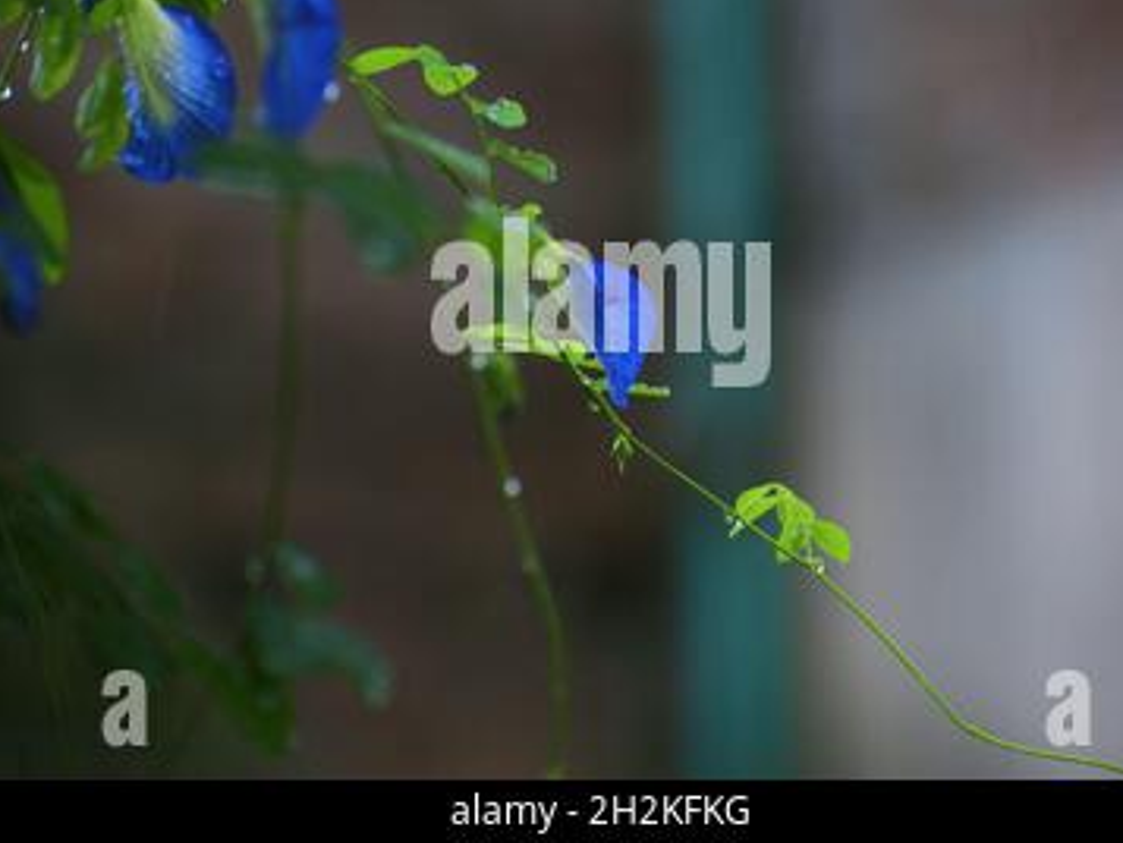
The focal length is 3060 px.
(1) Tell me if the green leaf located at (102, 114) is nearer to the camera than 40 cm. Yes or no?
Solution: no
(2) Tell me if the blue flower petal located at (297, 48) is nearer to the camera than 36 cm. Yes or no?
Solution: no
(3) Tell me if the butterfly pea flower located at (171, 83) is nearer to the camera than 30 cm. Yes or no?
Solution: no
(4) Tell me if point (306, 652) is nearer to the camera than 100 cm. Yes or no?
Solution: yes
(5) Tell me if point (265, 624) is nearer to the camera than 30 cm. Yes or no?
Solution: no
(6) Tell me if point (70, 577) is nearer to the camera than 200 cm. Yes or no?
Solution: yes
